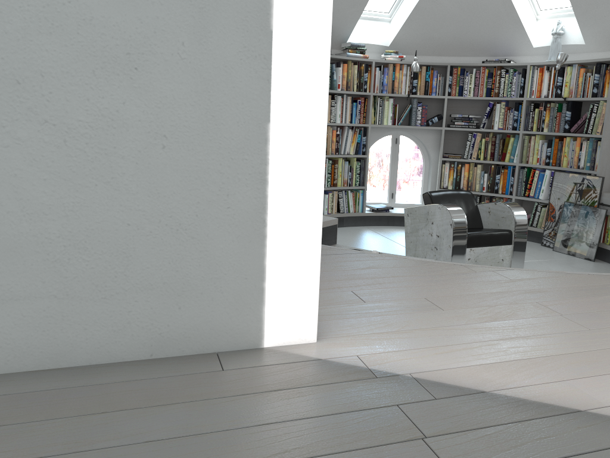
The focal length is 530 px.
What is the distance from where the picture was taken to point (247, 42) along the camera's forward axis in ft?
4.39

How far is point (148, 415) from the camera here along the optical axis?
3.76 feet

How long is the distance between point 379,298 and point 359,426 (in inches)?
33.4

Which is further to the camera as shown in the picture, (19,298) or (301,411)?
(19,298)

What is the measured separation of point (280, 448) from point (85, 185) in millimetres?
757

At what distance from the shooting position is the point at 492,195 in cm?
647

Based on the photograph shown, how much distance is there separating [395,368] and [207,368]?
50 centimetres

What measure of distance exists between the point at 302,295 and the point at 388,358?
0.97 feet

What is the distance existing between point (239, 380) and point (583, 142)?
5539 millimetres

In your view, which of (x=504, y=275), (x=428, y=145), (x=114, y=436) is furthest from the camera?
(x=428, y=145)

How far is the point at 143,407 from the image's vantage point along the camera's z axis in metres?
1.18

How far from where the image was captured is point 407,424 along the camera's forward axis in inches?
45.5

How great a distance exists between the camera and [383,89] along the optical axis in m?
6.49

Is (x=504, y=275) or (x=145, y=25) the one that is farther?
(x=504, y=275)

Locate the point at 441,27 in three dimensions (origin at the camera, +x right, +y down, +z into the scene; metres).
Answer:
(1.62, -2.20, 6.28)

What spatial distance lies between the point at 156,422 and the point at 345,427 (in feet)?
1.32

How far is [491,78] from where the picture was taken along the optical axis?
632cm

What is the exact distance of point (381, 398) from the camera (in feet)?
4.14

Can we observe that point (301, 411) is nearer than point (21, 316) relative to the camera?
Yes

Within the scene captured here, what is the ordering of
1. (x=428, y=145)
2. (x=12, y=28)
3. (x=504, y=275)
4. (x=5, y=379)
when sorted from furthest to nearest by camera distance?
(x=428, y=145) → (x=504, y=275) → (x=5, y=379) → (x=12, y=28)

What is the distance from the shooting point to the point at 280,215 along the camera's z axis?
145 cm

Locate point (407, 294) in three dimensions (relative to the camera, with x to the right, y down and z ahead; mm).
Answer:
(391, 310, 2021)

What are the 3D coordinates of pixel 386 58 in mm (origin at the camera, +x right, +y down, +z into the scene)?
(991, -1880, 6435)
